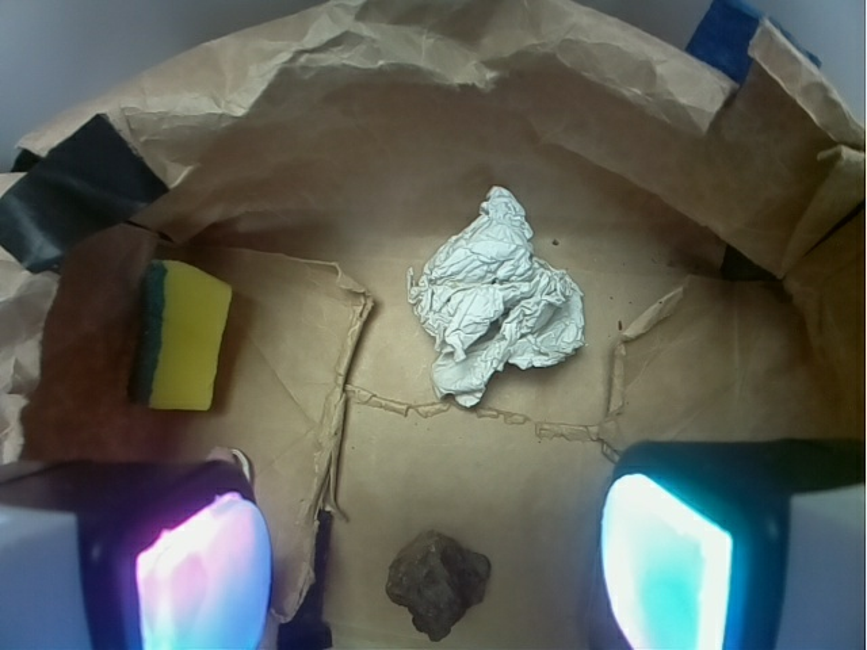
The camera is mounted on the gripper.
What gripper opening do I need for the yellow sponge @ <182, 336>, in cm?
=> roughly 2.9 cm
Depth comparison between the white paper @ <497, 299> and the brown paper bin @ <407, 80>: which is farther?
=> the white paper
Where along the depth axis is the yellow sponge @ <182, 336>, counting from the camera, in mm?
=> roughly 162 mm
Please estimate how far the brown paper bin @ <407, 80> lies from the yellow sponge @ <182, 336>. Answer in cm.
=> roughly 11.7 cm
